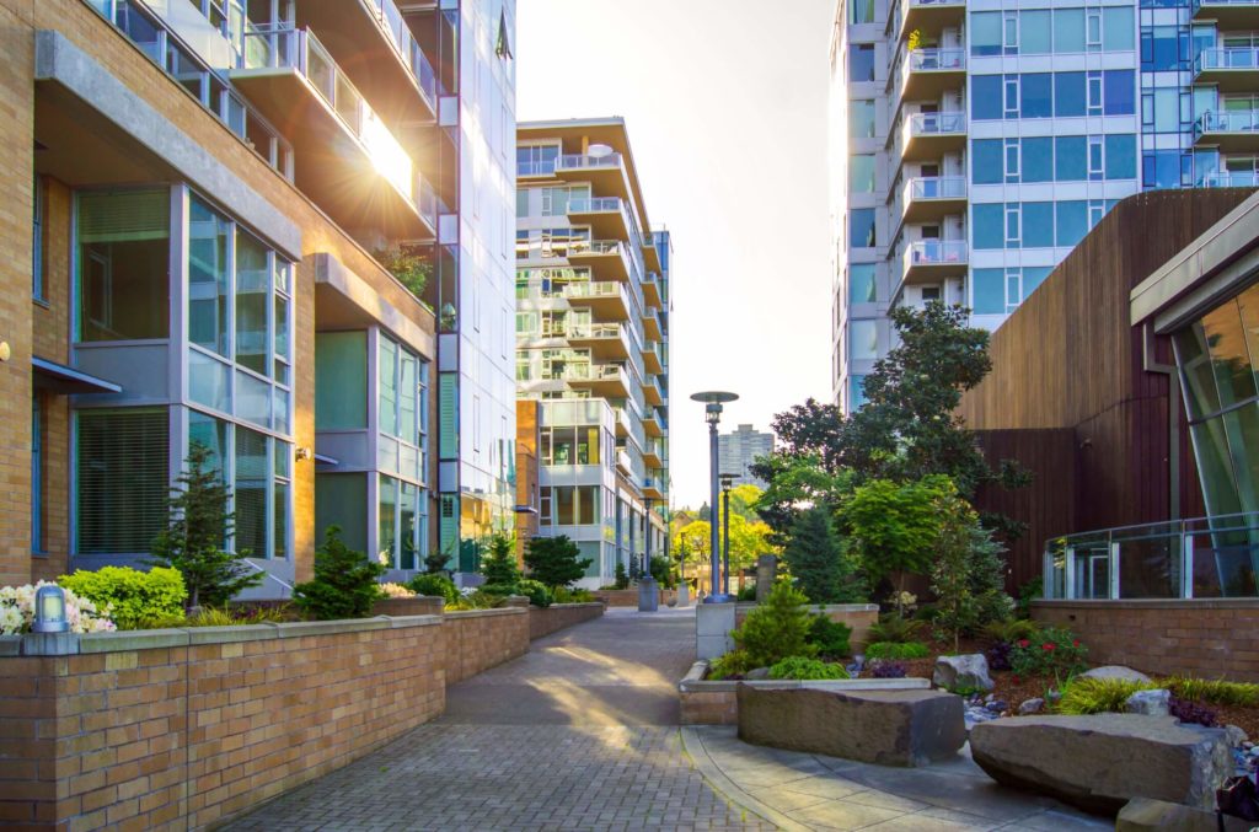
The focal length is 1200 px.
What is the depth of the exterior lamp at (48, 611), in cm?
718.8
